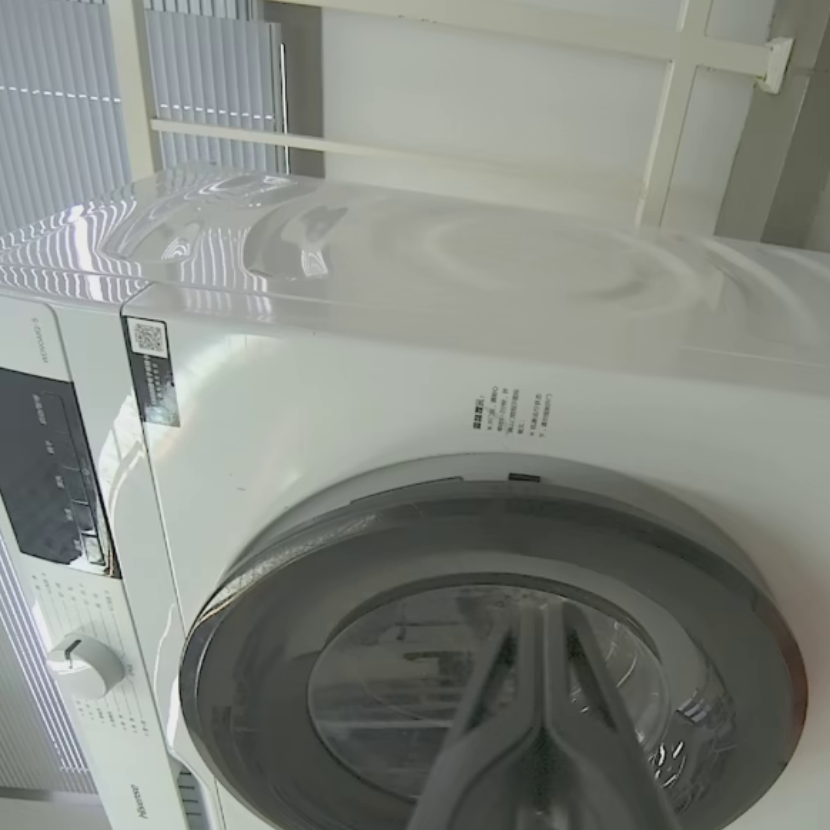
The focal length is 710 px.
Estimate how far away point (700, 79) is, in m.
1.093
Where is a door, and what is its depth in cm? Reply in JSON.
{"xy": [277, 641], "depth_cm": 47.9}
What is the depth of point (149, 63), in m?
1.041
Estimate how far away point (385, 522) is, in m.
0.401
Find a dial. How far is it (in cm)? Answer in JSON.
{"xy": [86, 663], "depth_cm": 54.6}
